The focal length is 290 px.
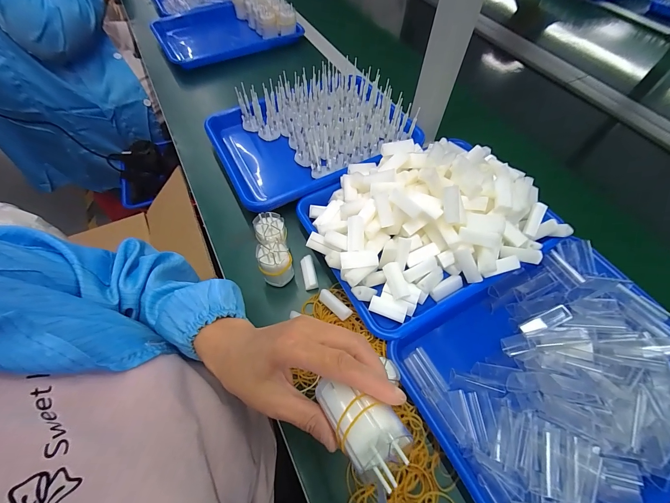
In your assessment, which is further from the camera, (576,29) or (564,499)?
(576,29)

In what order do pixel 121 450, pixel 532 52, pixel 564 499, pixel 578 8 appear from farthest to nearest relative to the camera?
pixel 578 8 > pixel 532 52 > pixel 564 499 > pixel 121 450

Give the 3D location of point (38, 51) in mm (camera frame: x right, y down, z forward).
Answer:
(-773, -521, 765)

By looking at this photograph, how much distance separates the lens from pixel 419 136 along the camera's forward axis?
514 mm

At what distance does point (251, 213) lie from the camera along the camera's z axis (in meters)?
0.437

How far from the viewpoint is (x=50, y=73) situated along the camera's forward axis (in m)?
0.801

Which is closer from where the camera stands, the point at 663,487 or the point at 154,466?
the point at 154,466

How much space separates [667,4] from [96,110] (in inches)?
69.74

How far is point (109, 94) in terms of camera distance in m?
0.889

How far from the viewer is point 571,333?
33.8cm

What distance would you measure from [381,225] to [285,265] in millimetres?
134

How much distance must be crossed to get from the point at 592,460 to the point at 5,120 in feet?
4.824

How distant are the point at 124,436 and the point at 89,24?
1.127 meters

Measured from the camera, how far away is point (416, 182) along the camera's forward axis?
1.347 ft

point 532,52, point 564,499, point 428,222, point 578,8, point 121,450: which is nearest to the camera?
point 121,450

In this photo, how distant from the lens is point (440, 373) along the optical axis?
33.7cm

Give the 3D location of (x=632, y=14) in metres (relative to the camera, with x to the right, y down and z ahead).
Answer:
(0.931, -0.743, 0.919)

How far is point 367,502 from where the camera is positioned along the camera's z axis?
28.1cm

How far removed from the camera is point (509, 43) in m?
0.753

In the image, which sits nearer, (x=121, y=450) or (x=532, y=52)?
(x=121, y=450)

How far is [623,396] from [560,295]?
0.389 ft

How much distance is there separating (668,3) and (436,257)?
1316 millimetres

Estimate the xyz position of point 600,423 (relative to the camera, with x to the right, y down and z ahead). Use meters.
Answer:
(0.262, 0.170, 0.289)
